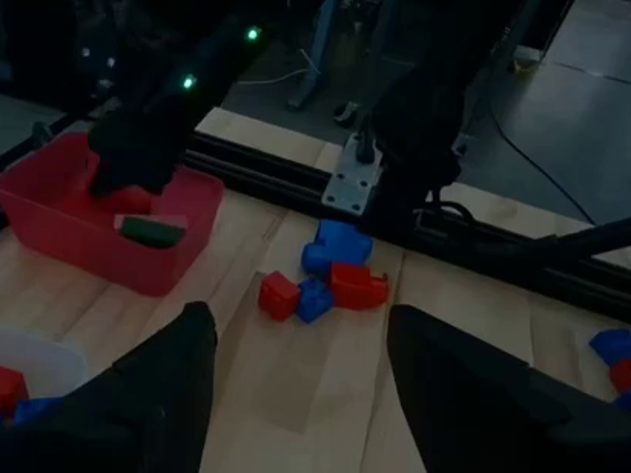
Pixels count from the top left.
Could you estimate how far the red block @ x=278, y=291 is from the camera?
about 443 mm

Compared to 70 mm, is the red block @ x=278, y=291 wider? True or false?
false

